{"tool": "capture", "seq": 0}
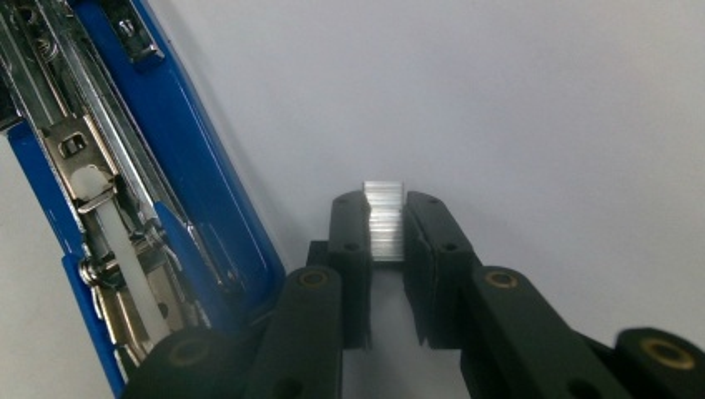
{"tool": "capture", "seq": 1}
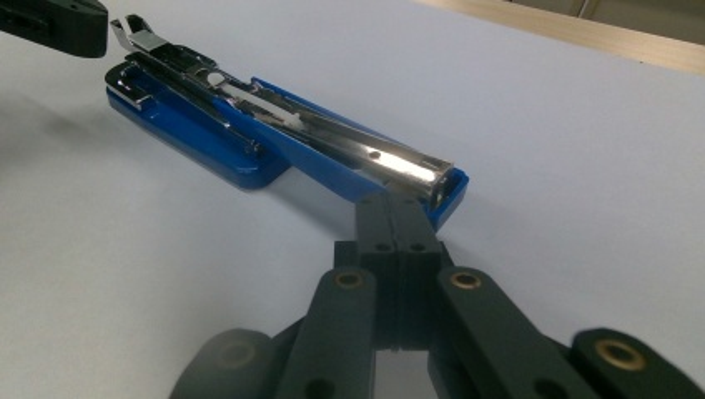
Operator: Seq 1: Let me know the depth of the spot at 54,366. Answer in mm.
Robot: 119 millimetres
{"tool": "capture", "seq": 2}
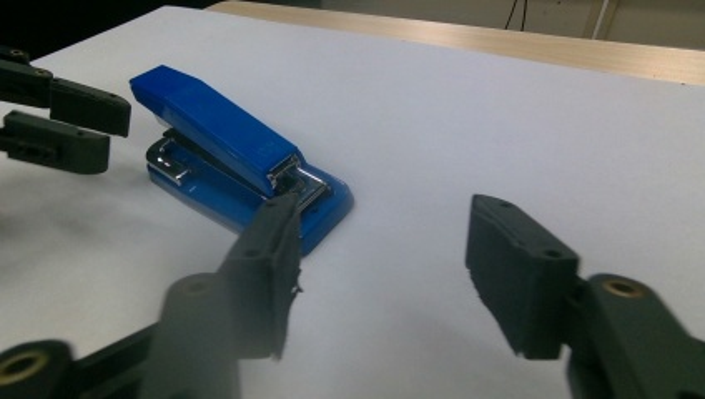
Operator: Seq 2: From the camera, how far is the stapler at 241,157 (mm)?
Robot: 163 millimetres
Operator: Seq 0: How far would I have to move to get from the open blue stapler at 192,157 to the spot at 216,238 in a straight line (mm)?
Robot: 27 millimetres
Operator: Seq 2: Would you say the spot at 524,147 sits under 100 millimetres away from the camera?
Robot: no
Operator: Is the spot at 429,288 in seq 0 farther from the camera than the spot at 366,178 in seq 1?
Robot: no
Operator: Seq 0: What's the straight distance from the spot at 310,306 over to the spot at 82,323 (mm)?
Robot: 91 millimetres
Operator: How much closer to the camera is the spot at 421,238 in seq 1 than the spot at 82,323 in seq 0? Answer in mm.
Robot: 30 millimetres
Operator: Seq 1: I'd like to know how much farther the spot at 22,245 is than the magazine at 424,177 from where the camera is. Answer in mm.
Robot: 45 millimetres
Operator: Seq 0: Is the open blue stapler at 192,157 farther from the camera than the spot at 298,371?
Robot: yes
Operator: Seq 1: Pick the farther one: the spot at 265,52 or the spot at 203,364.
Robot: the spot at 265,52
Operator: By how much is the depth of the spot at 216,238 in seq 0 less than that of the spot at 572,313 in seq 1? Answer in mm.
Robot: 25 millimetres
